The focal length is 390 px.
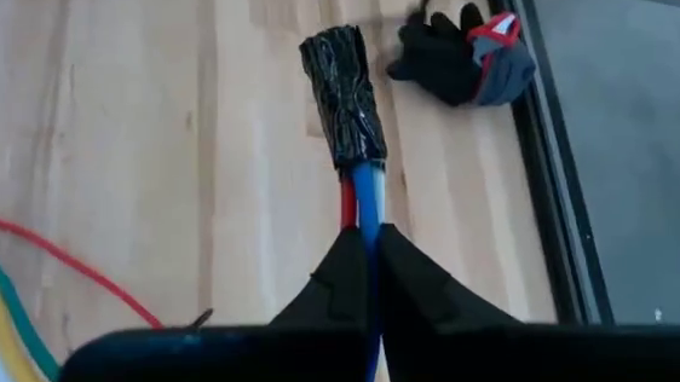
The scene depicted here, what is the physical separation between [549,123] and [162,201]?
38.9cm

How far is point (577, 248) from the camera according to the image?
1.260 ft

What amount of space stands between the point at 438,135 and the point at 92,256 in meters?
0.305

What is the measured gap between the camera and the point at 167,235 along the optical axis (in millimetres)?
273

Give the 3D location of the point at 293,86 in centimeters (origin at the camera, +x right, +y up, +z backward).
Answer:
(-4.1, 9.2, -33.9)

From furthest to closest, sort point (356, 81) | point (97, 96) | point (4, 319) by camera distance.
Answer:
point (97, 96)
point (4, 319)
point (356, 81)

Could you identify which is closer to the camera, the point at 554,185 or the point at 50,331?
the point at 50,331

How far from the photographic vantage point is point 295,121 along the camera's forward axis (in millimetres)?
331

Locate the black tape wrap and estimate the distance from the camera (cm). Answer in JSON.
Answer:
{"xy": [345, 82], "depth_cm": 10.6}

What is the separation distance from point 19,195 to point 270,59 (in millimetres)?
210

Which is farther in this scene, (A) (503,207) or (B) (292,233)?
(A) (503,207)

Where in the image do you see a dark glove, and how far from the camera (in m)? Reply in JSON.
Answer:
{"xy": [457, 51], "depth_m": 0.346}

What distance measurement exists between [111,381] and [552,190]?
0.434 metres

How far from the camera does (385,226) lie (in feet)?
0.344

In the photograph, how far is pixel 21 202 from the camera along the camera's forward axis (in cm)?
24.7

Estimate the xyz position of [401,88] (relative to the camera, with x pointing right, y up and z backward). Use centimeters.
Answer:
(6.0, 10.0, -37.9)

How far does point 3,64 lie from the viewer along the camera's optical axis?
0.264 meters

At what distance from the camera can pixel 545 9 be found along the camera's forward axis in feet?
1.678

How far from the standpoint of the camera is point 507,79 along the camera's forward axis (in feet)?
1.173
